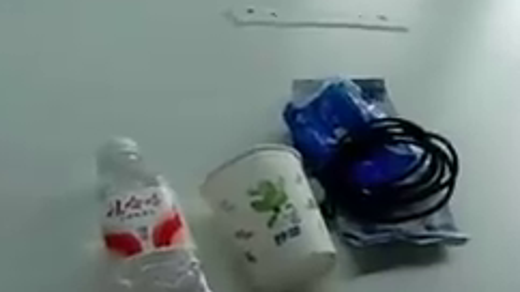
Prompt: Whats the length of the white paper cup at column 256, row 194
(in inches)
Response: 3.5

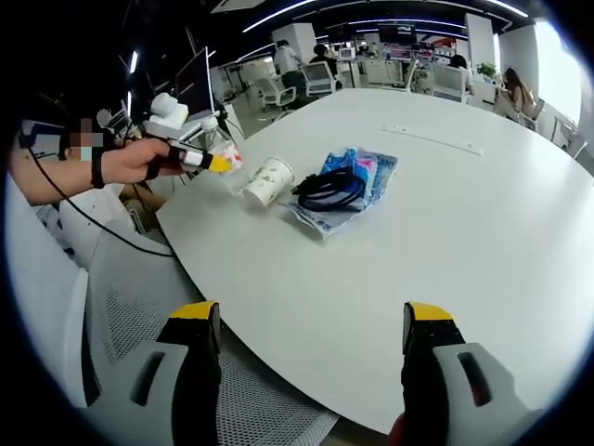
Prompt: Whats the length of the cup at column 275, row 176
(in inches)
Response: 3.5

